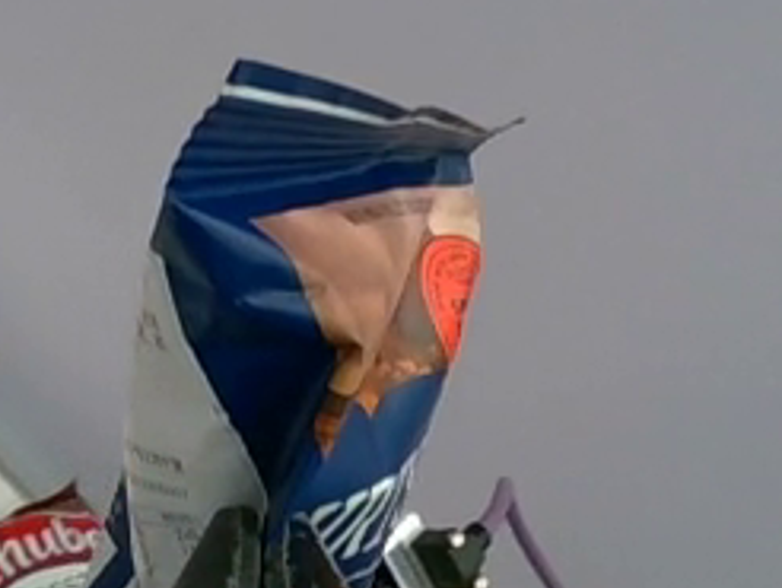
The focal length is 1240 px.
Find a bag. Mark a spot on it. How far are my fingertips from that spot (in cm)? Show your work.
Where the fingertips would meet: pixel (271, 548), depth ~ 14.9 cm
Bag: pixel (316, 249), depth ~ 13.8 cm
Forward = object depth - fingertip depth = 13.8 - 14.9 = -1.1 cm
Right of the fingertips ~ 0.5 cm
Down from the fingertips ~ -3.5 cm
Total distance = sqrt(forward**2 + right**2 + down**2) = sqrt((-1.1)**2 + 0.5**2 + (-3.5)**2) = 3.7 cm
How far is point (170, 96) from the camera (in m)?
0.84
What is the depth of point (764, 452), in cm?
74.3
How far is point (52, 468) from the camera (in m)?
0.95
